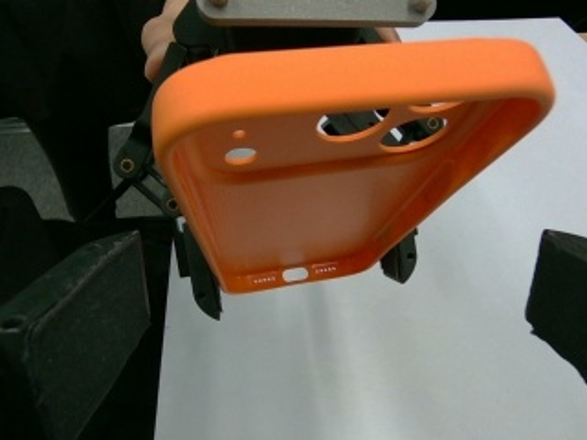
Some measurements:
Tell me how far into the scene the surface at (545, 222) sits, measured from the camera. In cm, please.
31.5 centimetres, roughly.
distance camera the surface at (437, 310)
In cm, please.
I'd say 26.5 centimetres.
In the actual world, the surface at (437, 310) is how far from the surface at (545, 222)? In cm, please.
Around 13.1 centimetres, point to point.
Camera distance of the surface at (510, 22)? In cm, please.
Close to 53.5 centimetres.
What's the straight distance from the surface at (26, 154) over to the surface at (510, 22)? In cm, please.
Just about 134.0 centimetres.
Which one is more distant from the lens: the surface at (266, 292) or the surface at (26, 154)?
The surface at (26, 154) is farther.
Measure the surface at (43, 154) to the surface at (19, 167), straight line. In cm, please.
That's roughly 7.6 centimetres.
